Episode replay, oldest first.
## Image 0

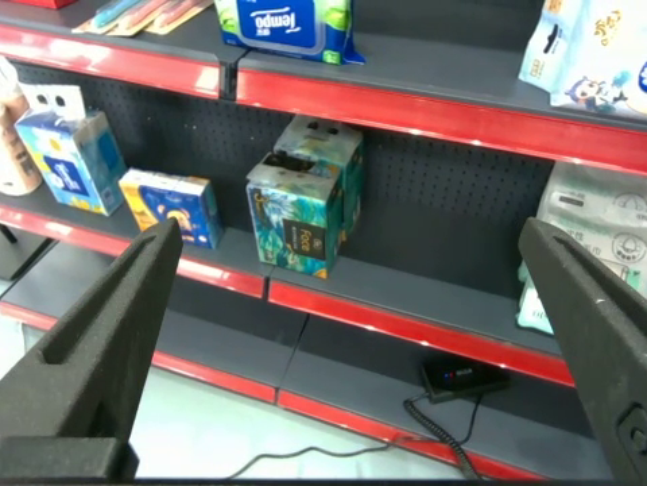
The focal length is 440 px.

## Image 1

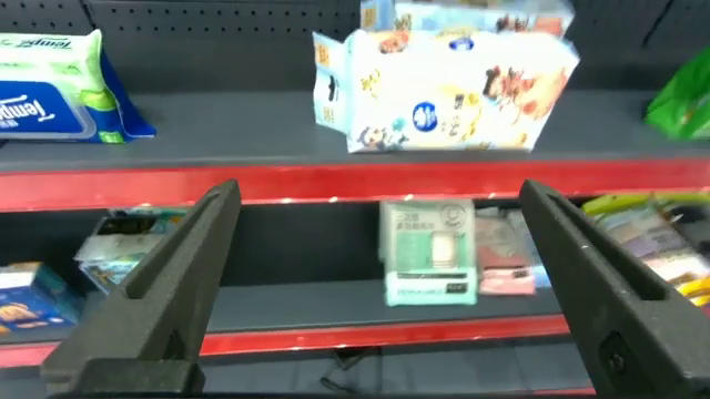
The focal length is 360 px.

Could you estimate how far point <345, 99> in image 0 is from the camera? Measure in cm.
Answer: 49.2cm
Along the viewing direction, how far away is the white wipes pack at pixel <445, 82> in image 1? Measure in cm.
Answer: 33.4cm
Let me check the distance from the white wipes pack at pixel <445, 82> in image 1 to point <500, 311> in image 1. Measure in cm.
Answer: 52.3cm
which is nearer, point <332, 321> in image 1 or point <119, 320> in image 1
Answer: Point <119, 320> in image 1
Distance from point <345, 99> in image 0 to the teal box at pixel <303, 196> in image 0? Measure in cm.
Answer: 20.0cm
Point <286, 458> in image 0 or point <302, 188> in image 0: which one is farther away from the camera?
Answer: Point <286, 458> in image 0
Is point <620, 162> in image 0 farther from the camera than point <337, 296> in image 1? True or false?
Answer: False
